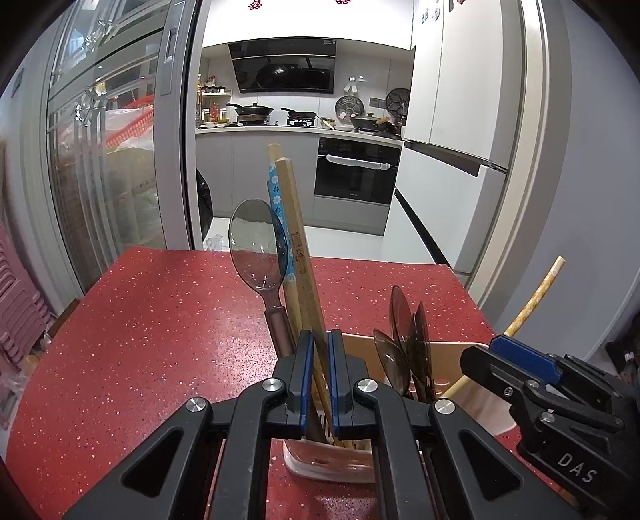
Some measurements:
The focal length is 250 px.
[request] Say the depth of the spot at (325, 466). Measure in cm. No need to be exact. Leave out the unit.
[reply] 13
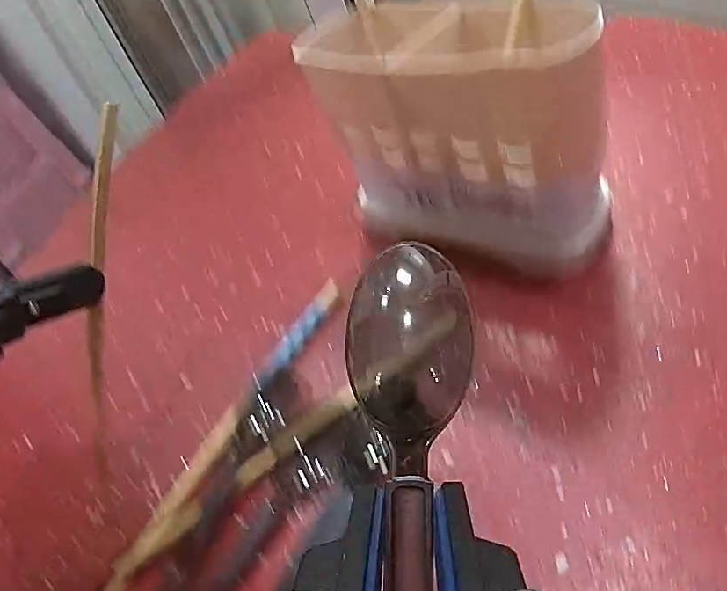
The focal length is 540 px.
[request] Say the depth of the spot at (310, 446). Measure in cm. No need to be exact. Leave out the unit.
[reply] 26
